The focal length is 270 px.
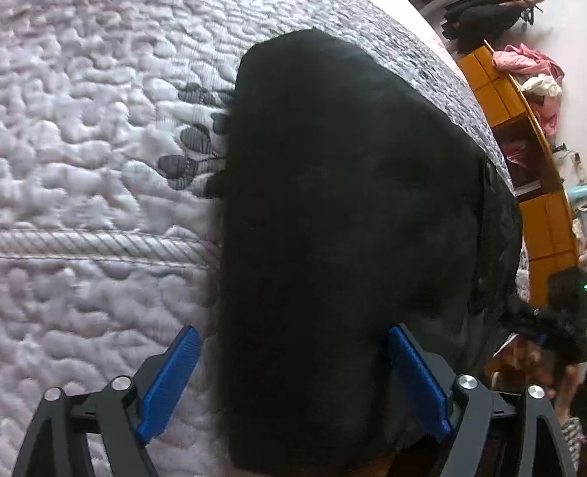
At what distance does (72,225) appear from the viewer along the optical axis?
0.12 meters

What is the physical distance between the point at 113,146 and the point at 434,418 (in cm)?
20.2

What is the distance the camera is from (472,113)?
0.56 m

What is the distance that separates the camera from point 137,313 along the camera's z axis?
0.13 metres

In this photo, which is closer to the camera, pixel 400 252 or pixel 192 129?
pixel 400 252

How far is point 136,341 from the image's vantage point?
12.5 cm

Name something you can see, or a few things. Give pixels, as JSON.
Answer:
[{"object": "quilted mattress", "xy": [50, 172]}]

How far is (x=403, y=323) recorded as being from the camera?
11.8 cm

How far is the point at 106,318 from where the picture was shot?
0.390 feet

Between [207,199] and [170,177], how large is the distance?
0.089 ft

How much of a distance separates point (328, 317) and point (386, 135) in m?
0.09

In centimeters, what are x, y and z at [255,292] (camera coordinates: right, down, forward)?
(-1.7, 2.4, 11.6)

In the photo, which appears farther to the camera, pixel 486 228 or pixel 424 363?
pixel 486 228

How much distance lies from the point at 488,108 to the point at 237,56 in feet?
7.83

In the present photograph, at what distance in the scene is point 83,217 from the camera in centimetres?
12.0

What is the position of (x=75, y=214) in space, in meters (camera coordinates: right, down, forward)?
(-0.124, -0.016, 0.117)

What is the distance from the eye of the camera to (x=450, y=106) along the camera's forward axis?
449mm

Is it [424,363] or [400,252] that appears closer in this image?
[424,363]
